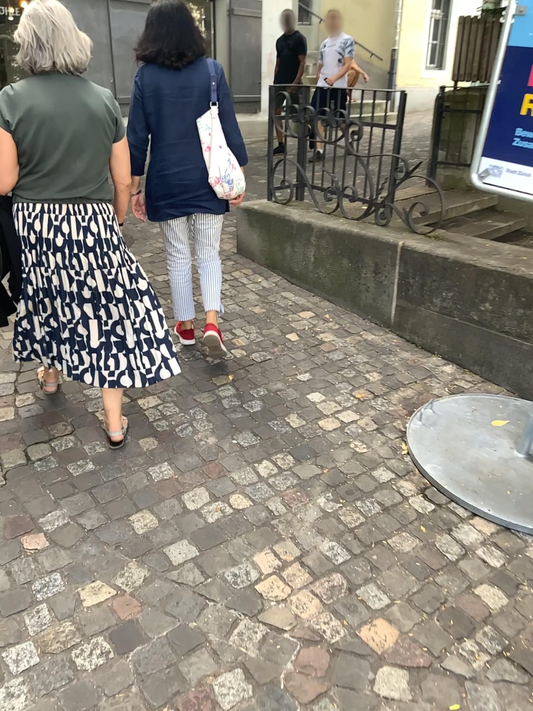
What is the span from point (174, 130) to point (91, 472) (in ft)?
5.15

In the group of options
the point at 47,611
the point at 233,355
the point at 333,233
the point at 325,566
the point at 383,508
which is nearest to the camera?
the point at 47,611

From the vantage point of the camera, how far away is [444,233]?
326 centimetres

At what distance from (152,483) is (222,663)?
0.80 meters

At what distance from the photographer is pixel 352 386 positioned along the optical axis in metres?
2.98

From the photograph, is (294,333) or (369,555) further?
(294,333)

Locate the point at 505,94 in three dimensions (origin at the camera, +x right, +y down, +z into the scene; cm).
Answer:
(89, -94, 219)

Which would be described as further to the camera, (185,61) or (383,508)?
(185,61)

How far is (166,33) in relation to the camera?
2605mm

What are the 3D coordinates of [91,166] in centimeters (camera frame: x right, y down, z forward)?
(-64, -67, 219)

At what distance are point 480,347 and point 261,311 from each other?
133 centimetres

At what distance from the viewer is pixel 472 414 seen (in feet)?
9.06

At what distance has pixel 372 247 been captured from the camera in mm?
3568

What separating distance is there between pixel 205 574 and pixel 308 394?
1204mm

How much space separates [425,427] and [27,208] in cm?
186

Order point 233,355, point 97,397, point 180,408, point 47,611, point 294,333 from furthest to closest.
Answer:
point 294,333 > point 233,355 > point 180,408 > point 97,397 > point 47,611

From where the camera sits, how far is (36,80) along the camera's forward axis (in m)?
2.09

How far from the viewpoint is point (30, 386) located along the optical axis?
9.28ft

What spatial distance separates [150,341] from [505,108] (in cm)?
161

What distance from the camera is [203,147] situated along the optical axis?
2752 millimetres

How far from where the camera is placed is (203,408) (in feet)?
9.02

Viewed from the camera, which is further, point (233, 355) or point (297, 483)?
point (233, 355)

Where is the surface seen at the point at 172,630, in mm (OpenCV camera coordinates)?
(-265, 804, 1682)
